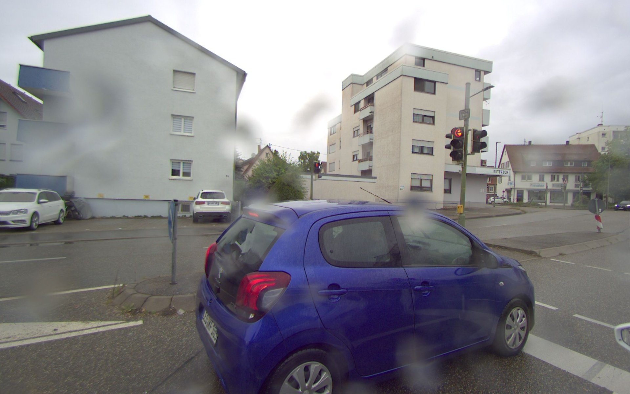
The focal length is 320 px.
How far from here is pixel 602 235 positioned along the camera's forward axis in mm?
11026

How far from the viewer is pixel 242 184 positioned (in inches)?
1379

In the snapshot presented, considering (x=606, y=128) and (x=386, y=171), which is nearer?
(x=386, y=171)

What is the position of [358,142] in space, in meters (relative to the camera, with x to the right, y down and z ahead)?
(4.61, -6.14, 36.72)

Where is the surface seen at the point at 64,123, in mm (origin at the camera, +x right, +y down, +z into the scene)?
(-13266, -3795, 16916)

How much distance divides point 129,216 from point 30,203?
7.27 metres

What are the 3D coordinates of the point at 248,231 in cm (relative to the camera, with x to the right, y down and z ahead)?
(-62, 28, 292)

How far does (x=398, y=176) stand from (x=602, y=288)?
1813cm

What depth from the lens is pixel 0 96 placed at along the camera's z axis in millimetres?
28978

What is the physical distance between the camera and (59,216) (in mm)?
14233

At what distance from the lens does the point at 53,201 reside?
44.7ft

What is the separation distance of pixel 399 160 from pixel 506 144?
56.1 m

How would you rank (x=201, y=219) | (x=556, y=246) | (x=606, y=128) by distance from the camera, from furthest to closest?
(x=606, y=128) → (x=201, y=219) → (x=556, y=246)

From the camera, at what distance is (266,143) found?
64.0 metres

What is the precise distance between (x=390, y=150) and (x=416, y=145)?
2.38 m

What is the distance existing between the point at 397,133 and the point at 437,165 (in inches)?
202

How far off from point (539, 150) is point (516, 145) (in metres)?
4.37

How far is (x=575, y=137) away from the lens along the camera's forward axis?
75.0 metres

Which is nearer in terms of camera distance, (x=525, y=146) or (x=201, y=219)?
(x=201, y=219)

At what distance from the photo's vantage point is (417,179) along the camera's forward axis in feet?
99.4

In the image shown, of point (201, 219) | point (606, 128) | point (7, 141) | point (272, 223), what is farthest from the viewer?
point (606, 128)

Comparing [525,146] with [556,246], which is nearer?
[556,246]

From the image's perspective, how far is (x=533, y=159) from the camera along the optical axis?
6798cm
